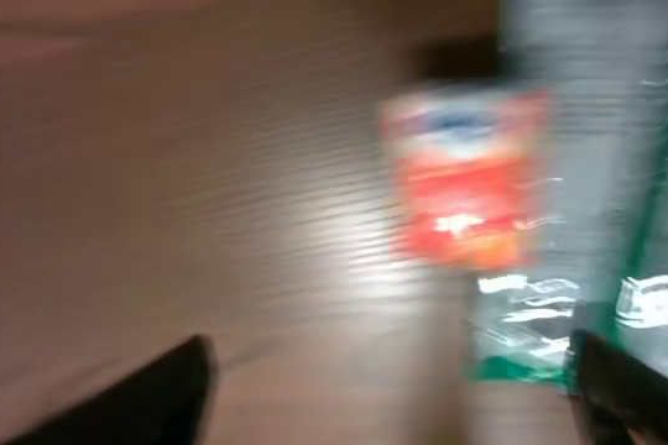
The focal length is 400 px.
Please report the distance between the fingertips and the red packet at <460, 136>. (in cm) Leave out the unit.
9
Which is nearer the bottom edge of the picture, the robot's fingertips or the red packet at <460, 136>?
the robot's fingertips
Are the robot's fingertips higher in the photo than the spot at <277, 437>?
yes
